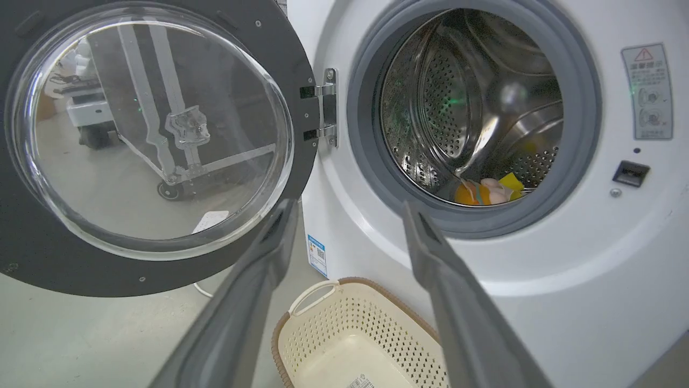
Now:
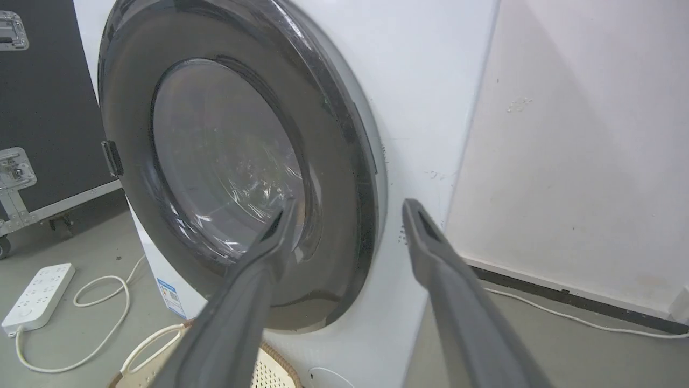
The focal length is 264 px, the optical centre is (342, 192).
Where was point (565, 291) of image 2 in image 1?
out of view
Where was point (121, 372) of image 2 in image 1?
[289, 312]
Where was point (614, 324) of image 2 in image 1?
out of view
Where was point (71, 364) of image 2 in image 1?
hidden
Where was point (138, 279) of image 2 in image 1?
hidden
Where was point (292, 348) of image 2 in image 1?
hidden
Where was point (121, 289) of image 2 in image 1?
hidden
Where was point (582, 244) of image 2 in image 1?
out of view
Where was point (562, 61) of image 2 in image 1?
out of view
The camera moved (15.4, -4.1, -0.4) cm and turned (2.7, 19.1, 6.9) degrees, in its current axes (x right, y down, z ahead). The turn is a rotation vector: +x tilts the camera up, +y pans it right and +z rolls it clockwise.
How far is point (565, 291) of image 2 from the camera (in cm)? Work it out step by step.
Same point in image 1: out of view, so can't triangulate
Depth by eye ≈ 73.4 cm
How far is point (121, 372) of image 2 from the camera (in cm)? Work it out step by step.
Same point in image 1: (289, 312)
Lens distortion: too large to triangulate
Depth by eye ≈ 42.3 cm
